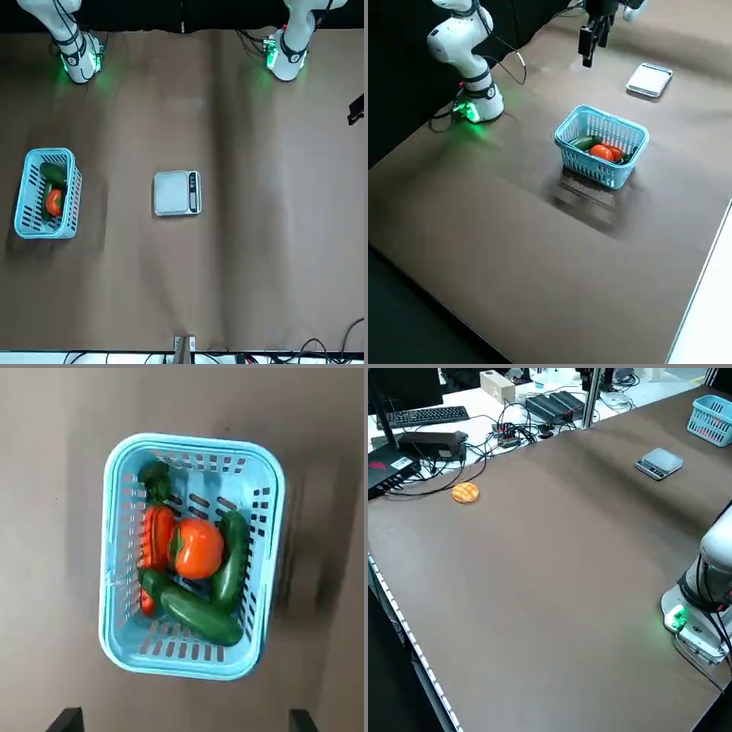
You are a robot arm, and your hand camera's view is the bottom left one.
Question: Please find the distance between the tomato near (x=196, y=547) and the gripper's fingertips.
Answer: 33.9 centimeters

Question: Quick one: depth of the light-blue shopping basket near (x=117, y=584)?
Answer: 45.0 centimeters

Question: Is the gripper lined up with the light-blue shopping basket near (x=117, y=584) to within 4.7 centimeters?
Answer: no

